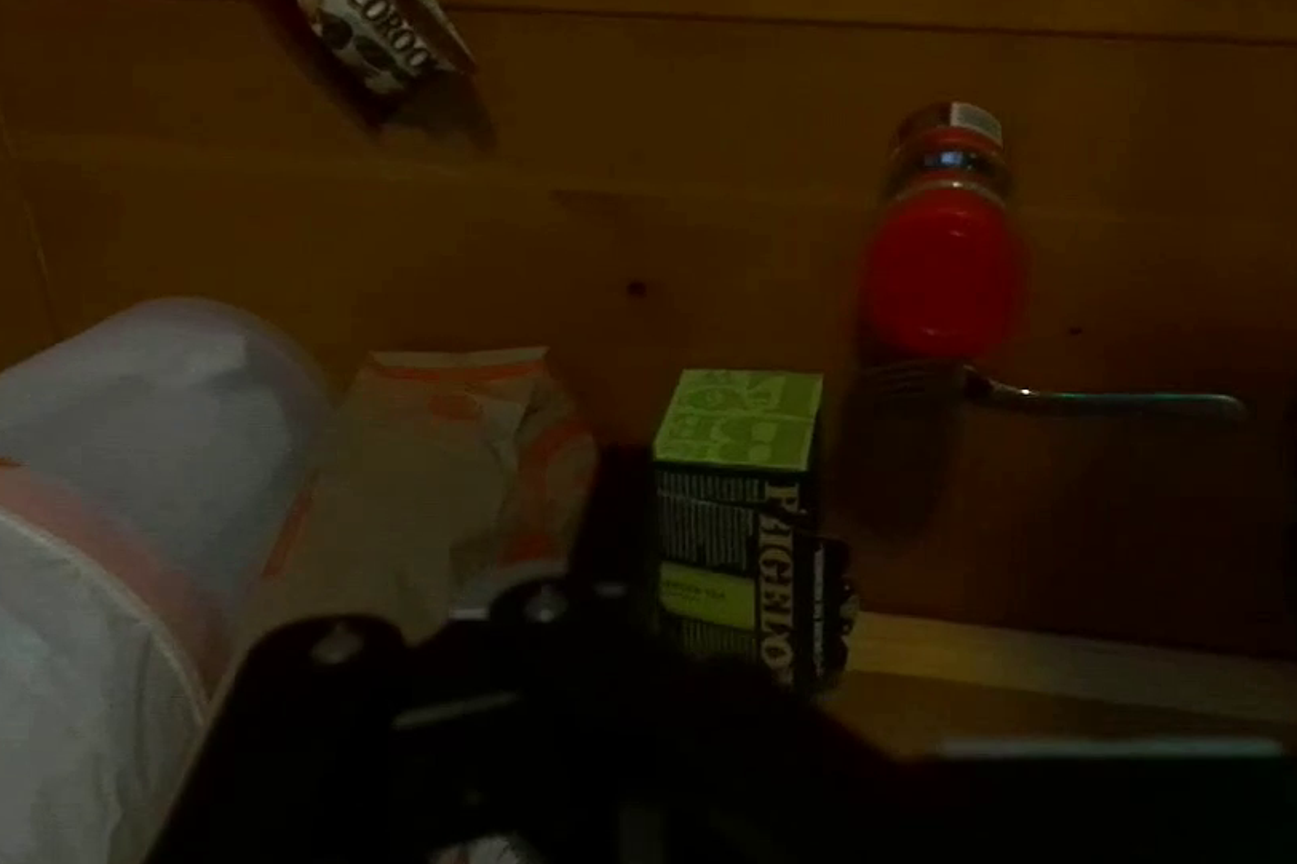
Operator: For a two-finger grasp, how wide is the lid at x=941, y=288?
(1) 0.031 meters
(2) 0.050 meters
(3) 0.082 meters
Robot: (2) 0.050 meters
